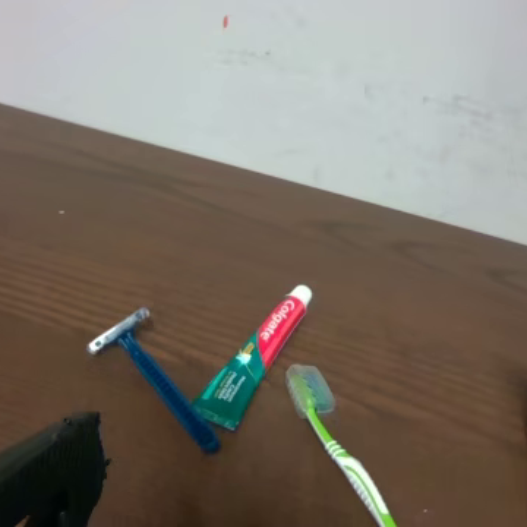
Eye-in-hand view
To crop away whatever lies beyond the green toothbrush at (309, 390), on the side opposite the toothpaste tube at (221, 403), which edge of the image would you trim, left or right?

right

Counting the blue razor at (120, 334) and the green toothbrush at (309, 390), how many lie further right in the image than the green toothbrush at (309, 390): none or one?

none

Would nudging the blue razor at (120, 334) a little to the left in the camera's view make the gap between the blue razor at (120, 334) and the gripper larger or smaller?

larger

To make more packing room between the gripper and the toothpaste tube at (221, 403), which direction should the toothpaste tube at (221, 403) be pushed, as seen from the camera, right or left?

left

